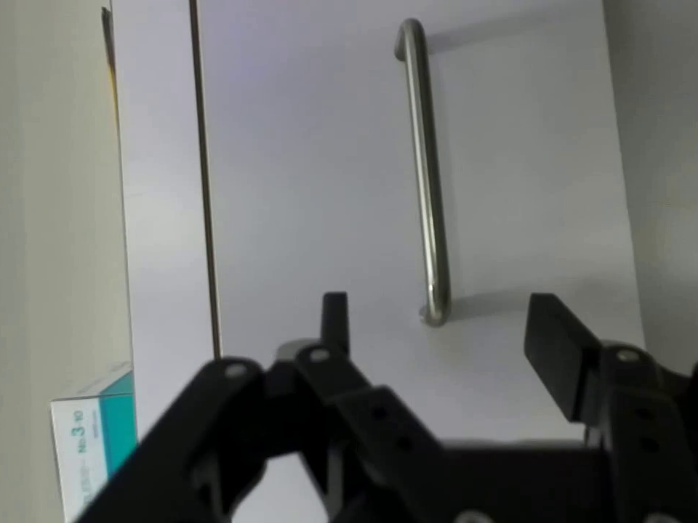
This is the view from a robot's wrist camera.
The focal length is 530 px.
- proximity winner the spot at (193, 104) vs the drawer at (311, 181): The drawer at (311, 181)
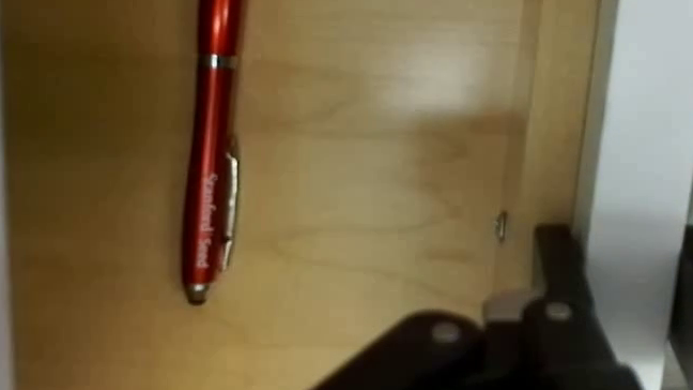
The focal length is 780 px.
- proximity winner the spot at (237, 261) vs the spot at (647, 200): The spot at (647, 200)
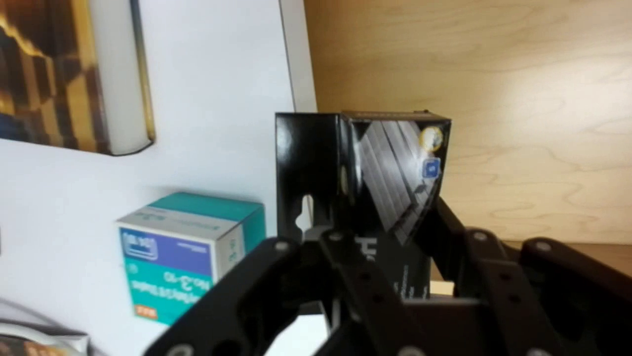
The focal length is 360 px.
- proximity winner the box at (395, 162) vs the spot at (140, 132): The box at (395, 162)
